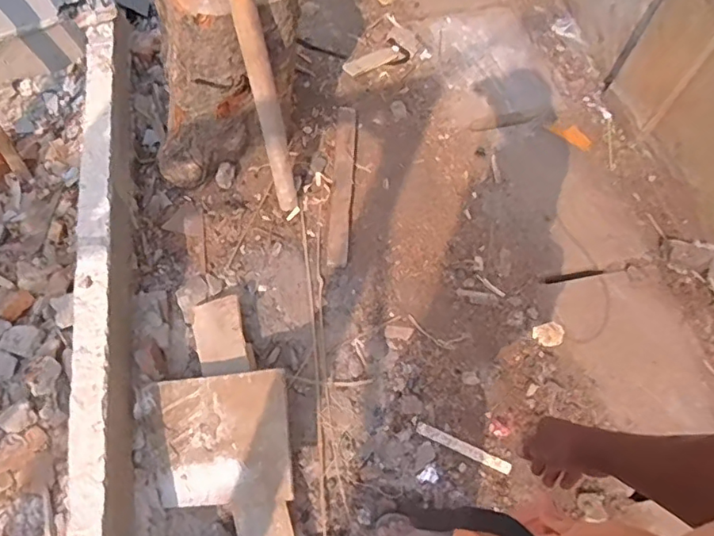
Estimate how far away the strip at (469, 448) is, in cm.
130.4
